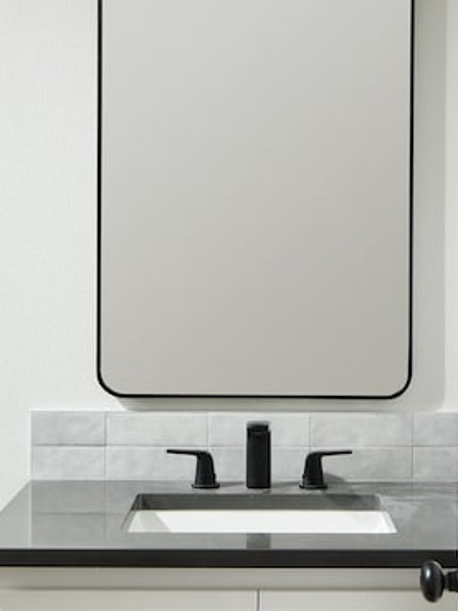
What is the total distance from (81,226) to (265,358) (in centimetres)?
43

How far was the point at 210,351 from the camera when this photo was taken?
2656 millimetres

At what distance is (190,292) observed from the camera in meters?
2.66

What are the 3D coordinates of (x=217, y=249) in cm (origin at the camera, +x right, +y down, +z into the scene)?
(-2, -11, 265)

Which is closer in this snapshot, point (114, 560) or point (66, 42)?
point (114, 560)

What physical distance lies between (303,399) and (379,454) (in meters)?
0.18

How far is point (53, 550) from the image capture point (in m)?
1.95

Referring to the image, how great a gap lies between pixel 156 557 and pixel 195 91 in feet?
3.40

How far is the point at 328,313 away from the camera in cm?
266

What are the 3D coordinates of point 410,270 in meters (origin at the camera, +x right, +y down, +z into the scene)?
(0.35, -0.07, 2.67)

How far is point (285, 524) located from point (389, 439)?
12.1 inches

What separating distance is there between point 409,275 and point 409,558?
824 mm

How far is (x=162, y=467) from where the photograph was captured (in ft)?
8.74

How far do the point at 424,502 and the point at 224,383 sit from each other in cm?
48

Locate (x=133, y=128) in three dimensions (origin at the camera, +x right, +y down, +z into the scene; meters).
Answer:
(-0.18, -0.33, 2.66)

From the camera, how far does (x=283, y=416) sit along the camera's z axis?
2.67m

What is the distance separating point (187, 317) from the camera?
105 inches

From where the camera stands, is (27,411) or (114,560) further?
(27,411)

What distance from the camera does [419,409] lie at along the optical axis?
8.79 ft

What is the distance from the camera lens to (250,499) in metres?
2.49

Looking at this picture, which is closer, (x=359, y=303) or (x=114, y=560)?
(x=114, y=560)
